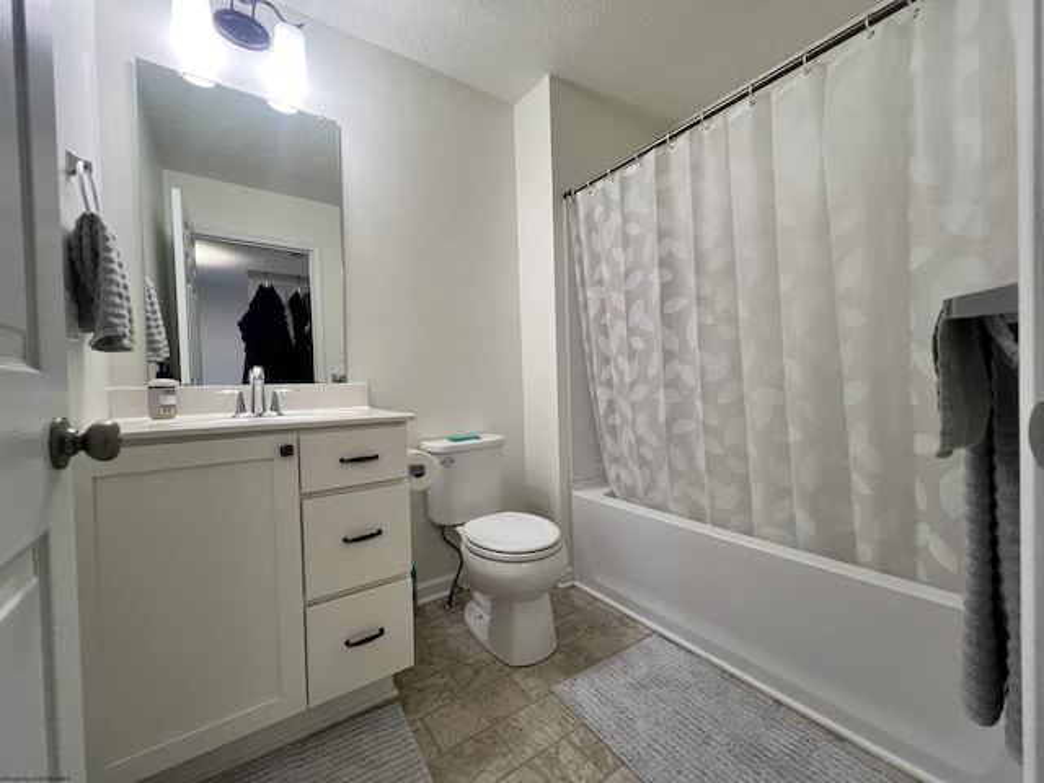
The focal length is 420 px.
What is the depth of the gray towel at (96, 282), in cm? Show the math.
Edge pixels: (83, 211), (113, 353)
Actual size ≈ 32.0 cm
Size in the image = √((113 - 83)² + (353 - 211)²) = 145 px
Depth = focal length × actual size / size in the image = 420 × 32.0 / 145 = 92.7 cm
